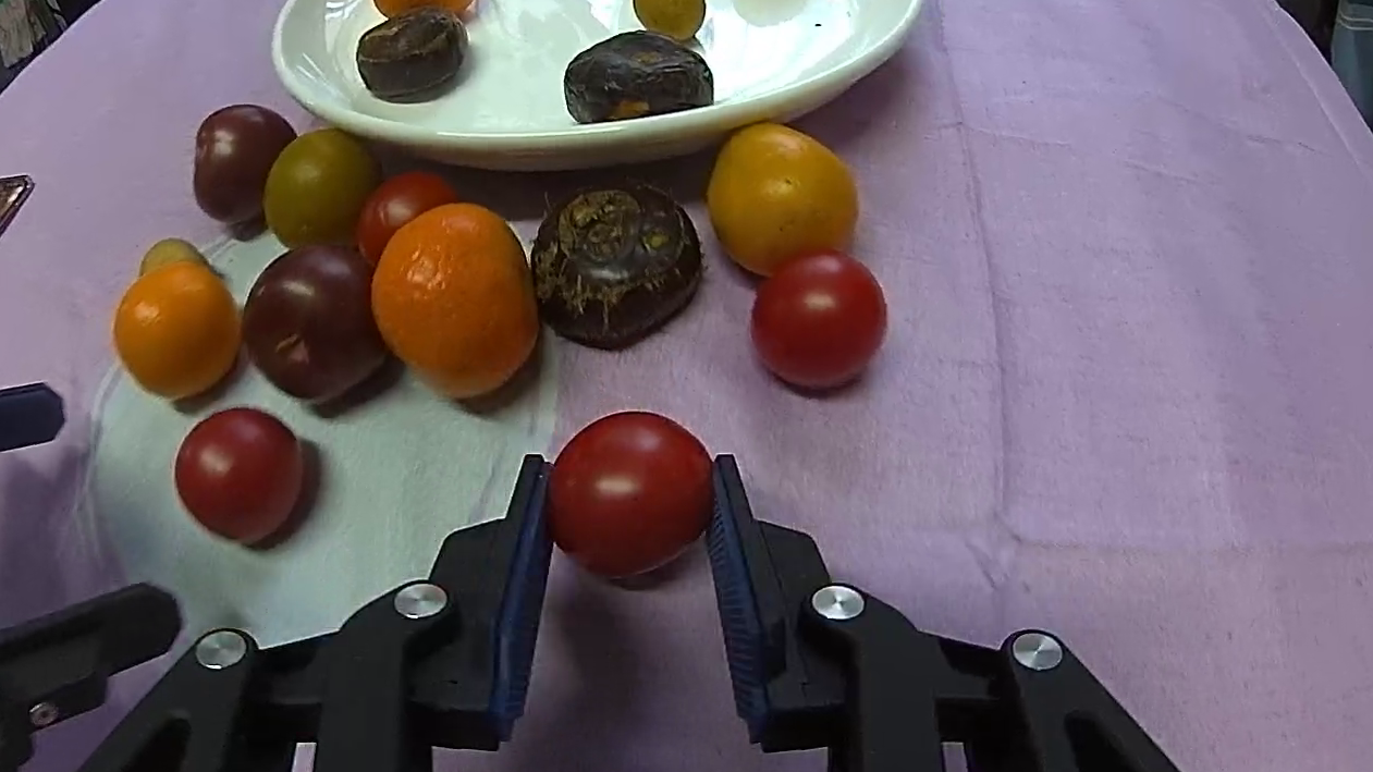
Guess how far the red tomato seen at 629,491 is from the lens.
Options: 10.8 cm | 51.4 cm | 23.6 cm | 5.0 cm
10.8 cm
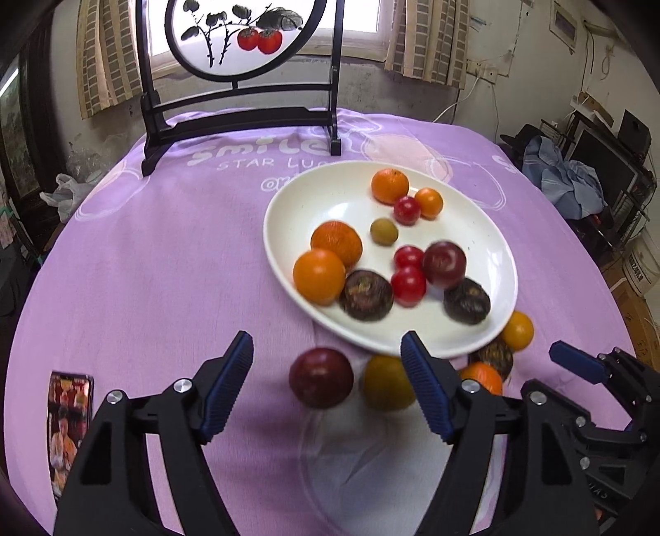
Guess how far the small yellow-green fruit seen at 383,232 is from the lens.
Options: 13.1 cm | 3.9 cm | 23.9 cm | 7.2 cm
23.9 cm
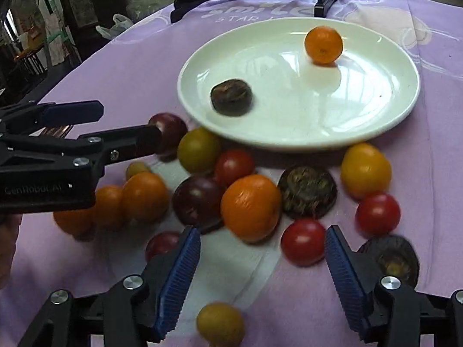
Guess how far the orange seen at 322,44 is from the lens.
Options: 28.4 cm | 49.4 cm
28.4 cm
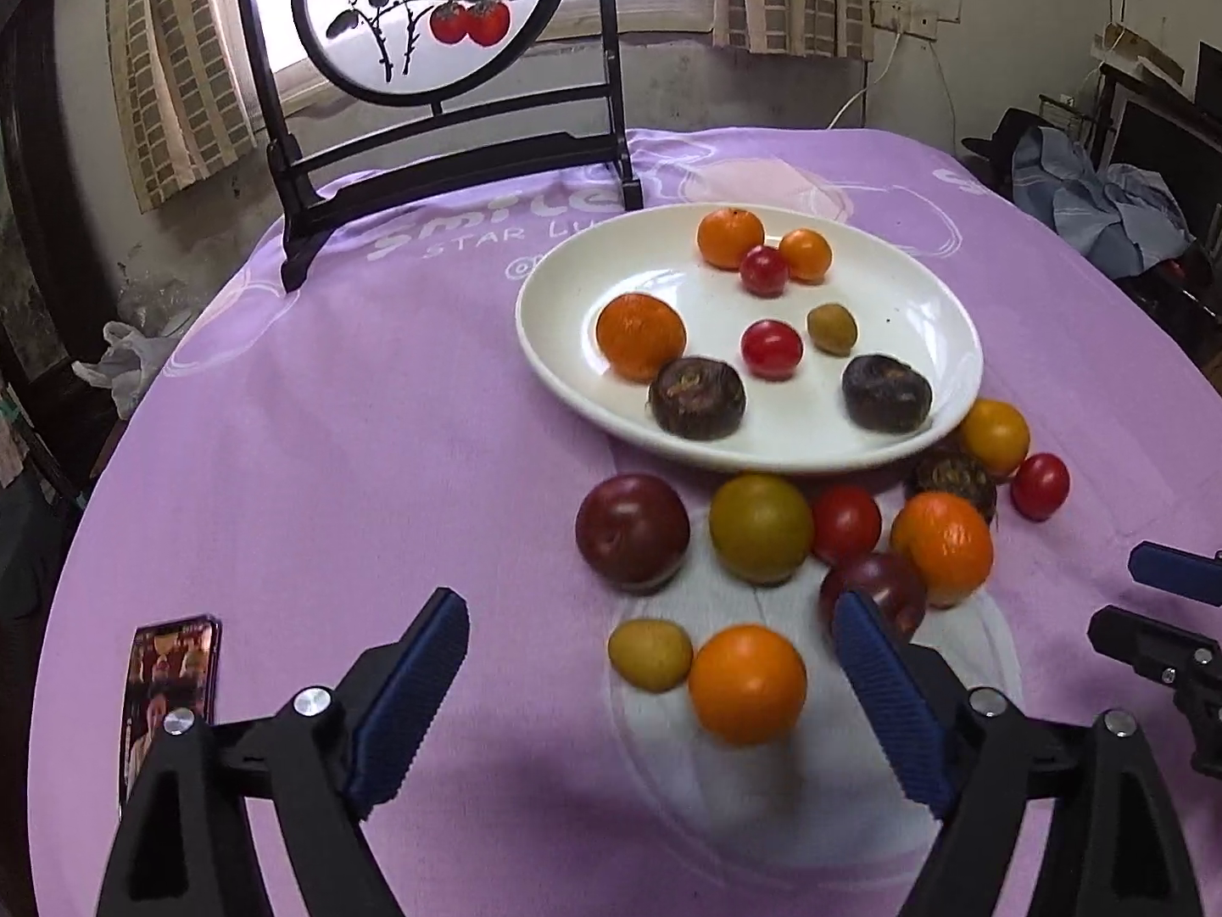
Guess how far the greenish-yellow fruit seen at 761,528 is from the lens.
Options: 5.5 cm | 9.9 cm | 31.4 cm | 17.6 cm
17.6 cm
